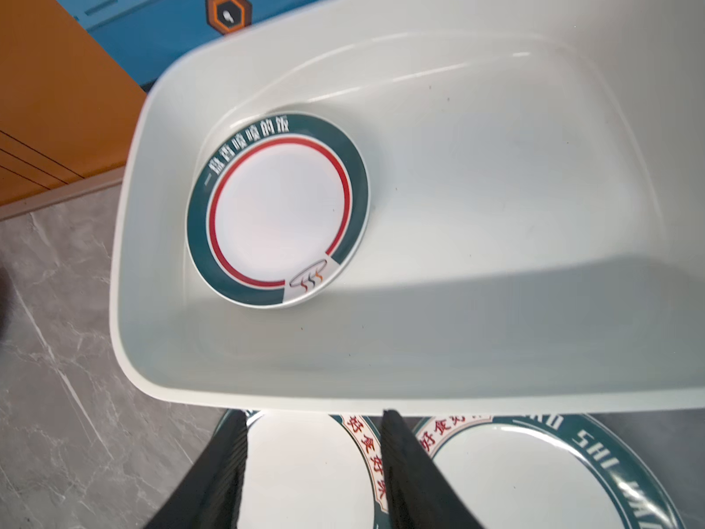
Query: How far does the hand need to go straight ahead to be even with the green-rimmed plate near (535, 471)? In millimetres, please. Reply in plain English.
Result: 68 millimeters.
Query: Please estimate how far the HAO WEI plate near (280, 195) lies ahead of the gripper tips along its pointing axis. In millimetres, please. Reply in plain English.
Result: Close to 244 millimeters.
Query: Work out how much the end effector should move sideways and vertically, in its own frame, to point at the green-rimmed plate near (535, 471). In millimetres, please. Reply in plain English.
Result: The gripper should go 170 millimeters to the right and 148 millimeters down.
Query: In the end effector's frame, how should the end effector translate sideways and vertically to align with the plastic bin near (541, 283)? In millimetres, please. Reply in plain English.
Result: The alignment correction needed for the plastic bin near (541, 283) in gripper coordinates is 193 millimeters to the right and 43 millimeters down.
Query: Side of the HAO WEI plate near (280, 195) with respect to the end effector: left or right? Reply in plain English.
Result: Left, no doubt.
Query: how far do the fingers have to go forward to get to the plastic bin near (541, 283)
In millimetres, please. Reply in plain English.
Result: Approx. 148 millimeters.
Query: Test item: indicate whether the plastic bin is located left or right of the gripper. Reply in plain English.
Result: Right, judging by the image.
